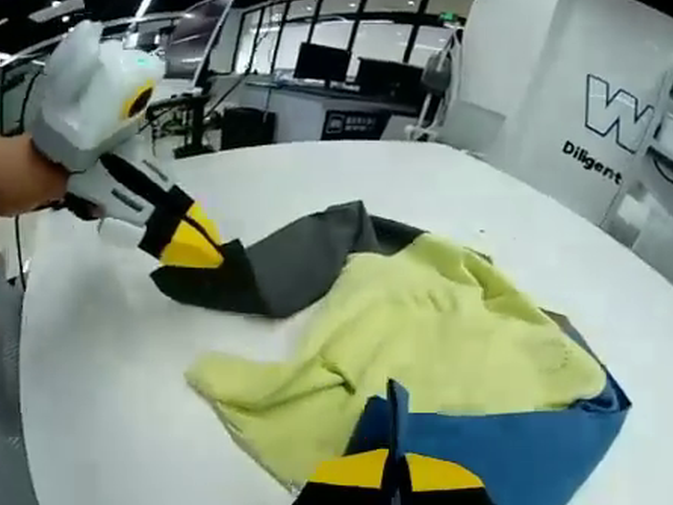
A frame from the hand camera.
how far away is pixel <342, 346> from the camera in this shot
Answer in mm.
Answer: 220
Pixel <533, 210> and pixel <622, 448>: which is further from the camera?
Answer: pixel <533, 210>
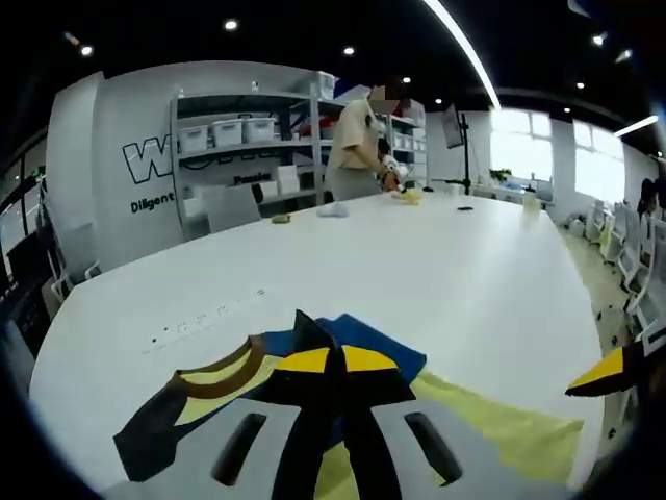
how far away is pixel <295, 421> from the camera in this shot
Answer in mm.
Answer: 50
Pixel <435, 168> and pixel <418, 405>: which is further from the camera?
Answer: pixel <435, 168>
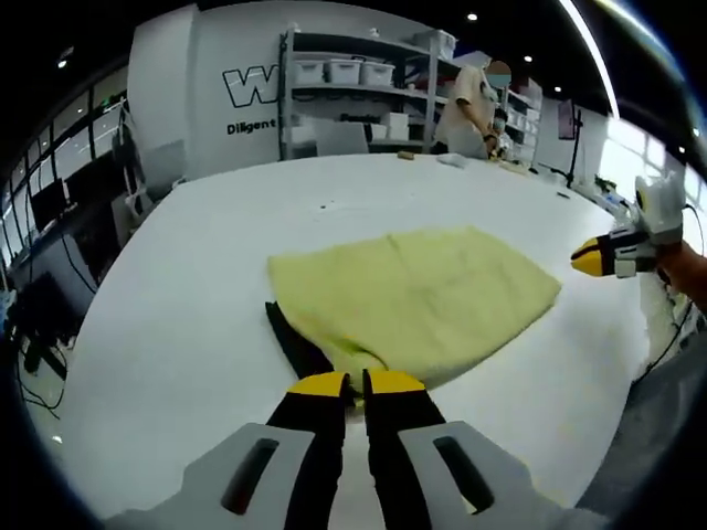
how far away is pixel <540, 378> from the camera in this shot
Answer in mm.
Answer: 157
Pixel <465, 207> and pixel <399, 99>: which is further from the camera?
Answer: pixel <399, 99>
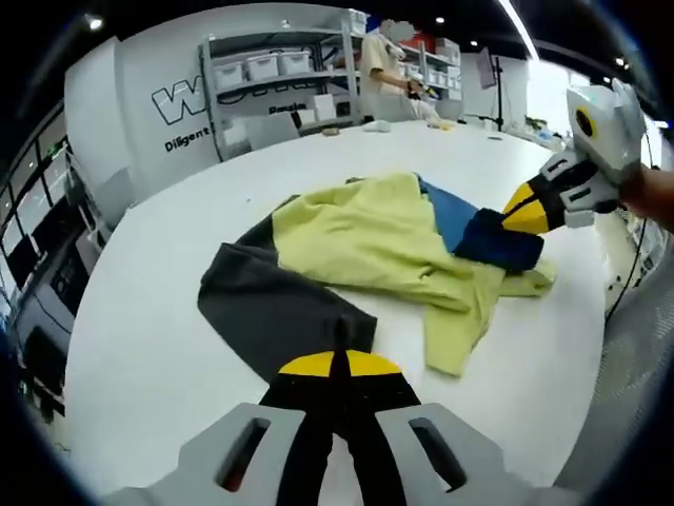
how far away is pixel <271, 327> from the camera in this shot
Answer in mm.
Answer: 183
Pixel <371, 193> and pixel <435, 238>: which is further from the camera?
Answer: pixel <371, 193>
